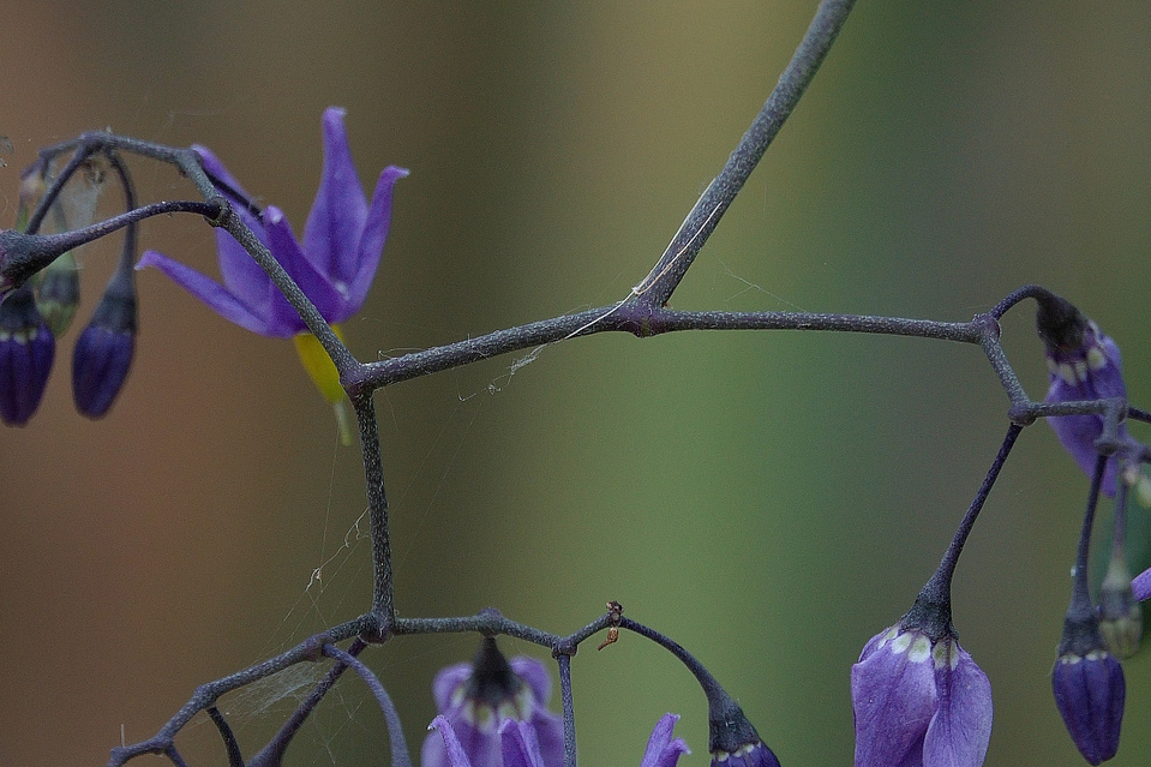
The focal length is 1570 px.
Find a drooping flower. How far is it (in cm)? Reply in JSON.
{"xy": [305, 257], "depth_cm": 8.1}
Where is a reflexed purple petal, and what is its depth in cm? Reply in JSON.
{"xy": [958, 747], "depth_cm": 7.1}
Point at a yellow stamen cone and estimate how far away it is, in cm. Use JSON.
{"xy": [324, 377], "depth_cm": 8.8}
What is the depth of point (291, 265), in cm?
8.1
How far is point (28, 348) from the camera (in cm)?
8.0
